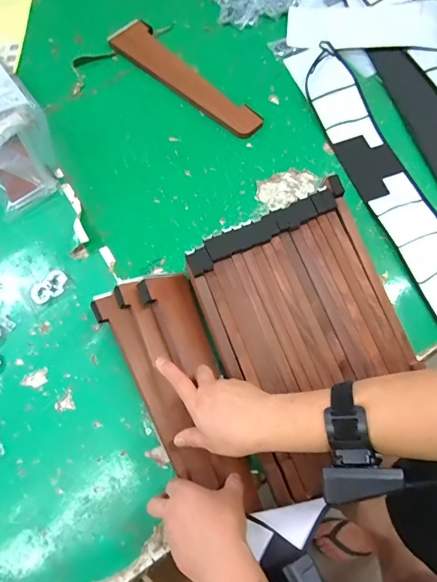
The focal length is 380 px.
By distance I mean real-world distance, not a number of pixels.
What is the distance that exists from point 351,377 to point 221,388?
0.641 feet

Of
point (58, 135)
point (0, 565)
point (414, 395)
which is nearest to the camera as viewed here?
point (414, 395)

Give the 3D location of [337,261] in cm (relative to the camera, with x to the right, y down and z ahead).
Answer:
(17.4, -4.3, 55.5)

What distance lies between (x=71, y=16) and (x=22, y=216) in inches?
18.65

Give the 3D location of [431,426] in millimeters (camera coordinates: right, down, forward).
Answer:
(175, 112, 313)

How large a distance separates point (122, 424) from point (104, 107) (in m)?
0.563

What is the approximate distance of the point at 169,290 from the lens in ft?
1.793

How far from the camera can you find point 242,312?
526 mm

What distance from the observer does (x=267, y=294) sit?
21.10 inches

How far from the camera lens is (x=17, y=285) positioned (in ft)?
1.948

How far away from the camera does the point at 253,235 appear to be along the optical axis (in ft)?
1.801

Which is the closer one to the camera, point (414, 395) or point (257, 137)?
point (414, 395)

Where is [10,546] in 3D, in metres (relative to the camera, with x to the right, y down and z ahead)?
(-0.266, 0.326, 0.485)

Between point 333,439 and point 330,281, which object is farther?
point 330,281

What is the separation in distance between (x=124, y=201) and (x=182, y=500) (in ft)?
1.519

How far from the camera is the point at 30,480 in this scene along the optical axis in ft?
1.652

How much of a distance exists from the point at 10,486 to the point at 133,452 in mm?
166

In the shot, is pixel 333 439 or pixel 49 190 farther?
pixel 49 190

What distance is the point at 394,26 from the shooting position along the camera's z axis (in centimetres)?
75.2

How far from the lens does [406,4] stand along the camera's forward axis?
73.0 centimetres

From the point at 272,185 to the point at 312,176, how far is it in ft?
0.250

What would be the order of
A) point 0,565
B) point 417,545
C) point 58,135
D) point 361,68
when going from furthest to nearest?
point 361,68 > point 58,135 > point 417,545 > point 0,565

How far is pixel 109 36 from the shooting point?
747 mm
